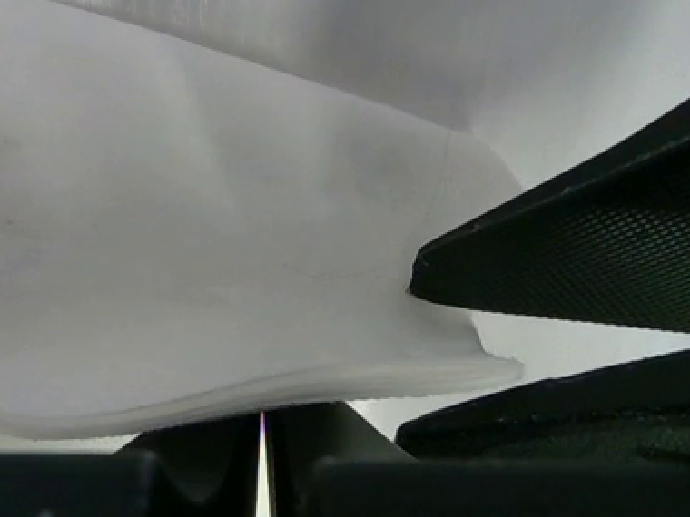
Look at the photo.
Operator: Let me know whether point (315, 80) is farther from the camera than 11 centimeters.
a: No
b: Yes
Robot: b
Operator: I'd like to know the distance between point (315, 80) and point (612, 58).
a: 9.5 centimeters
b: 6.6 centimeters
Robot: a
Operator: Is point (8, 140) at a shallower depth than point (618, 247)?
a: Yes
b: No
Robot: a
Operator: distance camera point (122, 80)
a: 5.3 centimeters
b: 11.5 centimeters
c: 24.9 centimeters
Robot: b
